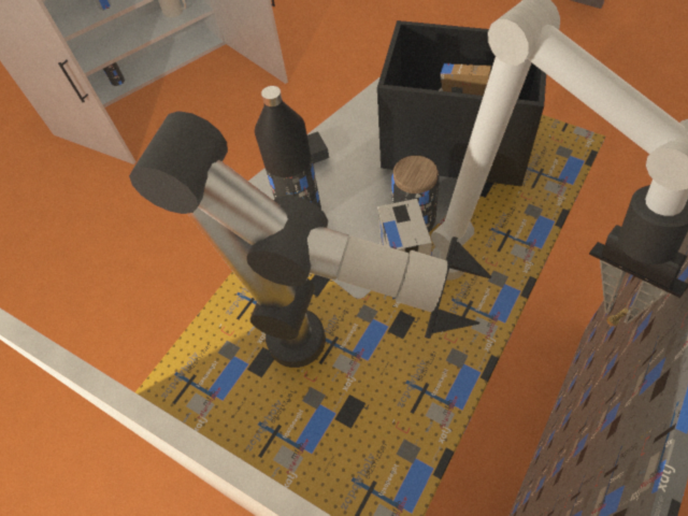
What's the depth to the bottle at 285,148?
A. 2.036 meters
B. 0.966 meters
B
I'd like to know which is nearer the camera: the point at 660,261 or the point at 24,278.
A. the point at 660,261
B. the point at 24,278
A
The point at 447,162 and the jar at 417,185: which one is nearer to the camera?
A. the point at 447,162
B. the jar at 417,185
B
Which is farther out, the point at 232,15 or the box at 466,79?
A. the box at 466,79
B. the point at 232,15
B
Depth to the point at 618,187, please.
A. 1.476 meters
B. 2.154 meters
B
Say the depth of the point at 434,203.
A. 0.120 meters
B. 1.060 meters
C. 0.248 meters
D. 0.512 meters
B
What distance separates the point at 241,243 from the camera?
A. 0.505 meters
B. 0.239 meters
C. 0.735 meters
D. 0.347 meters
C
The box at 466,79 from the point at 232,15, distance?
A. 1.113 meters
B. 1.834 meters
B
